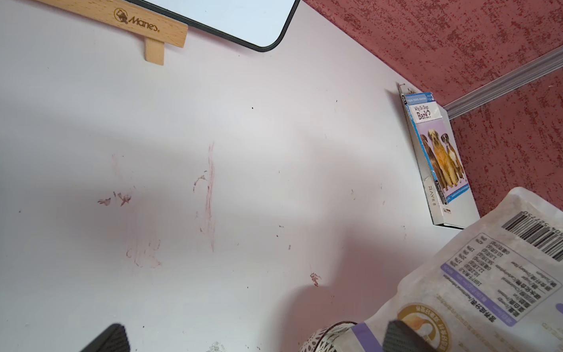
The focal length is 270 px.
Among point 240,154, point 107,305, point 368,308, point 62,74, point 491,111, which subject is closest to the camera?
point 107,305

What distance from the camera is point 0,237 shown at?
0.540 ft

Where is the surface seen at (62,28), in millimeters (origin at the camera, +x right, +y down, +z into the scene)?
(-203, -128, 232)

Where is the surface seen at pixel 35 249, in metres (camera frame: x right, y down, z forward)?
(-0.177, 0.049, 0.174)

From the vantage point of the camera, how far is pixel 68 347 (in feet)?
0.556

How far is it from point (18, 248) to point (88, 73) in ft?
0.497

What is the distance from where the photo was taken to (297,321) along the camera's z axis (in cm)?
29.3

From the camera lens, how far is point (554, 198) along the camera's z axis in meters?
0.671

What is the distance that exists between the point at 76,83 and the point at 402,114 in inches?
24.11

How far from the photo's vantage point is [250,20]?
0.289 m

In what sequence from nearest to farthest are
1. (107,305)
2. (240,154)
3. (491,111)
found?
(107,305), (240,154), (491,111)

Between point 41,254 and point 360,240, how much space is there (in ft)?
1.213

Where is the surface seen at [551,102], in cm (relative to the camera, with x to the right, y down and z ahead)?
(64.9, -16.5, 71.8)

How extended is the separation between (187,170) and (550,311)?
11.73 inches

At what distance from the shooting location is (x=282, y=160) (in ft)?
1.167

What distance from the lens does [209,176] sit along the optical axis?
28.0 cm

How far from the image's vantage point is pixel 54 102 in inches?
8.26

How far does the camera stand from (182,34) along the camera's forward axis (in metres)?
0.248

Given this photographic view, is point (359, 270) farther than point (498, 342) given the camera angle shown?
Yes

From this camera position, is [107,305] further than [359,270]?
No

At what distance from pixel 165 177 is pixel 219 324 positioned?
13.9 centimetres

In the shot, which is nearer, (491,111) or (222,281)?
(222,281)

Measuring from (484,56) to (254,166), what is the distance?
71.6 centimetres
